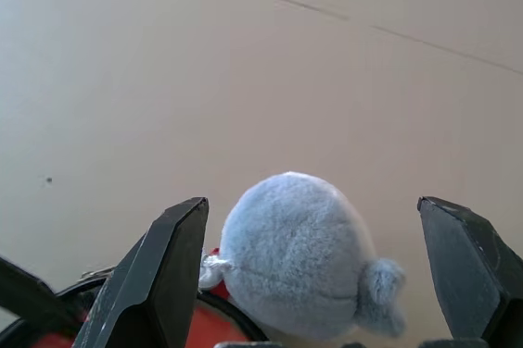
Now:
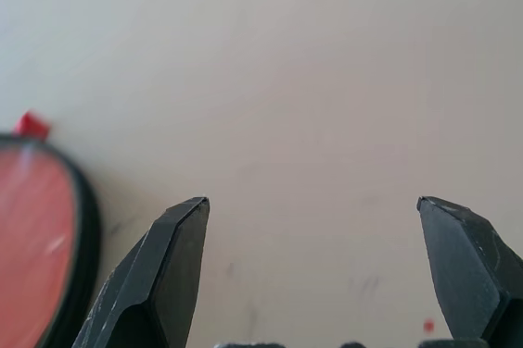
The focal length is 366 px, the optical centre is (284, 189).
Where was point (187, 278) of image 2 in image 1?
on the gripper
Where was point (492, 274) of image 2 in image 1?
on the gripper
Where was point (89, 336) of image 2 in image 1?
on the gripper
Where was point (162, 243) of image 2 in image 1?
on the gripper
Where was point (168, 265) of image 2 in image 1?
on the gripper
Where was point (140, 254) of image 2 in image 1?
on the gripper
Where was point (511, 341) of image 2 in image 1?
on the gripper
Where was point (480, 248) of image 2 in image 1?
on the gripper
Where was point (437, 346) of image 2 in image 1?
on the gripper
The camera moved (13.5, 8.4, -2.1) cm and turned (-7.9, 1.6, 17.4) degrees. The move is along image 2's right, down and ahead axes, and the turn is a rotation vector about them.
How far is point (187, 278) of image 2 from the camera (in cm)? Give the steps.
In image 1: it moves with the camera, so can't triangulate
Depth by eye ≈ 10.3 cm
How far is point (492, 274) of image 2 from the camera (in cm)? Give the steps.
In image 1: it moves with the camera, so can't triangulate
Depth by eye ≈ 8.0 cm
